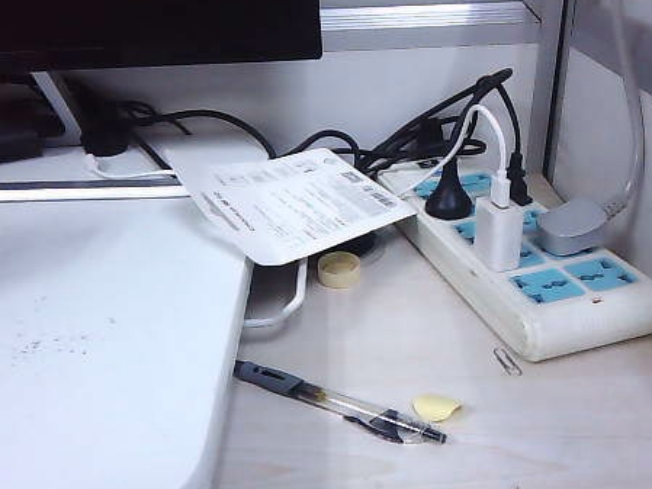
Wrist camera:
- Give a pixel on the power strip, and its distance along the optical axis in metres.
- column 533, row 276, 0.41 m
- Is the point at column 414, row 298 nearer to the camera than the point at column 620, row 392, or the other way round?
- the point at column 620, row 392
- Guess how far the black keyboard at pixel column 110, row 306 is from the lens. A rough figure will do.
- no black keyboard in this image
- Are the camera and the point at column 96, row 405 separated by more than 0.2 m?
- yes
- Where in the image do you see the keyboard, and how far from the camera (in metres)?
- keyboard not found
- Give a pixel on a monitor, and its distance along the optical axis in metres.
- column 92, row 0, 0.49 m
